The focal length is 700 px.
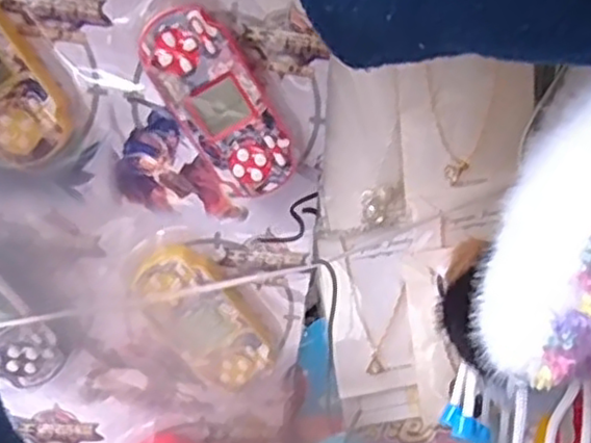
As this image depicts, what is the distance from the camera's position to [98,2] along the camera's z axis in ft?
1.069

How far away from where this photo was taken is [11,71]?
1.030 feet

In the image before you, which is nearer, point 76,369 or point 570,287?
point 570,287

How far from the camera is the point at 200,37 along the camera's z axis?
0.308 metres

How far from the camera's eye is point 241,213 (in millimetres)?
359

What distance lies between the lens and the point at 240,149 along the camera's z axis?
0.325 meters

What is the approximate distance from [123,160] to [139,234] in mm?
38

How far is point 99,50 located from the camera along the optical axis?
332 mm

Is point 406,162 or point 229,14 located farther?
point 406,162

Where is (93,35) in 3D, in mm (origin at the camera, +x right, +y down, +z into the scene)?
(-89, -82, 330)

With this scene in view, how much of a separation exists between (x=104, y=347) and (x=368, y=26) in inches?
9.35

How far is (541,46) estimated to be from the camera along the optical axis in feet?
0.716

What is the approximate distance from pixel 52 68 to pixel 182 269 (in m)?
0.107

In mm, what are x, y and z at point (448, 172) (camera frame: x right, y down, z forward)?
(80, -25, 361)

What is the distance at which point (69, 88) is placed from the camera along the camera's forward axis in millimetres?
336

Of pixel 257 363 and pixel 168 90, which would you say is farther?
pixel 257 363

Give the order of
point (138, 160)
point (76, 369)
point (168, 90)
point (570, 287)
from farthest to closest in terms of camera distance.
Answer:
point (76, 369)
point (138, 160)
point (168, 90)
point (570, 287)

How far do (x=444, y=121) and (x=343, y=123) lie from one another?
0.051 meters

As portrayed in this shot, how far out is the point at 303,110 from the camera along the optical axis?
0.341m

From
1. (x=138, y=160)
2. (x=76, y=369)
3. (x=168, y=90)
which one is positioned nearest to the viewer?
(x=168, y=90)

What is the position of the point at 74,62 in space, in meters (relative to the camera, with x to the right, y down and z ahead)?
(-0.098, -0.070, 0.333)

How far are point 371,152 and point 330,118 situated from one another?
0.028 metres

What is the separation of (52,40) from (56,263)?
4.23 inches
